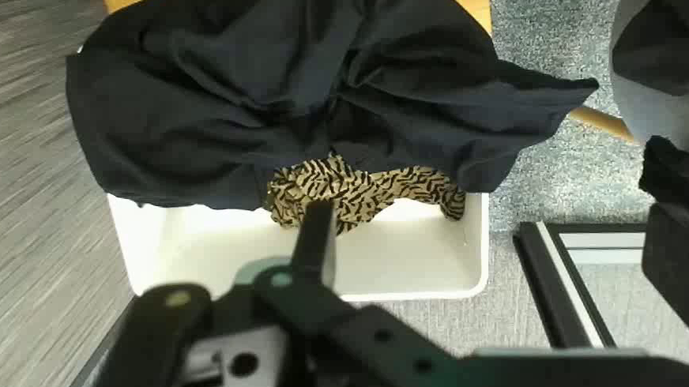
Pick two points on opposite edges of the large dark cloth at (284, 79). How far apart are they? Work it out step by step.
Real size ≈ 36.8 cm
Edges: (66, 96), (510, 62)
Apparent size = √((510 − 66)² + (96 − 62)²) = 445 px
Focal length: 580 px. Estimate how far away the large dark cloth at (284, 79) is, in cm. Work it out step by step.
Distance = focal length × real size / apparent size = 580 × 36.8 / 445 = 48.0 cm
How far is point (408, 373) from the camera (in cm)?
8.2
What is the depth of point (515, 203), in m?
1.587
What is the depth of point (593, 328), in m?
1.312
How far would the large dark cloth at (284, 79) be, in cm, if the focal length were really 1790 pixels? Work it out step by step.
Distance = focal length × real size / apparent size = 1790 × 36.8 / 445 = 148.0 cm
